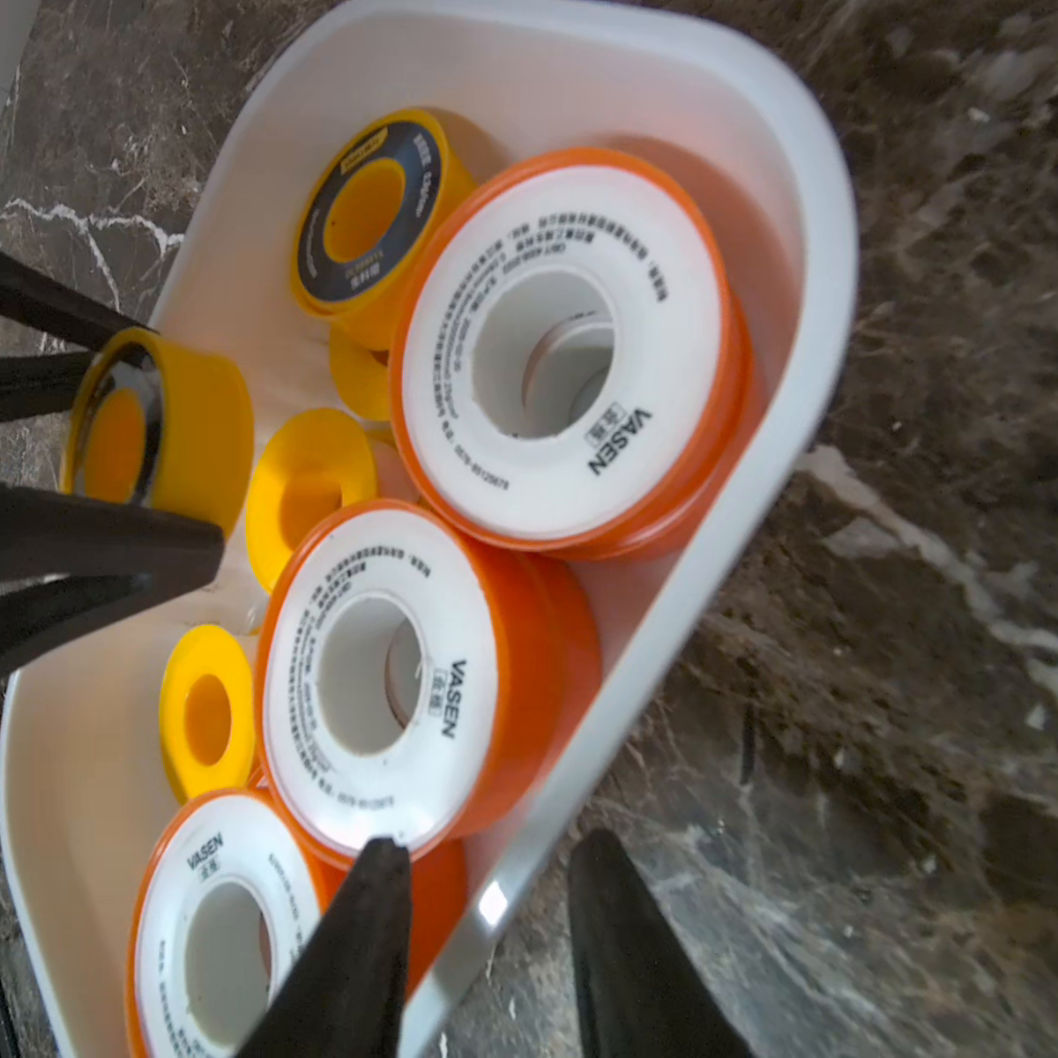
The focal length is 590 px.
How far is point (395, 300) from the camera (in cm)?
14.8
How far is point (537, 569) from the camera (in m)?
0.128
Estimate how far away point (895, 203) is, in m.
0.133
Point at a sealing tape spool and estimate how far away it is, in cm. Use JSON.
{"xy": [623, 361], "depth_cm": 10.8}
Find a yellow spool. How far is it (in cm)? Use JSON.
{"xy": [165, 424], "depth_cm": 12.4}
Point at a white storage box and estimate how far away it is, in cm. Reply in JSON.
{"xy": [659, 85], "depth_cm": 10.1}
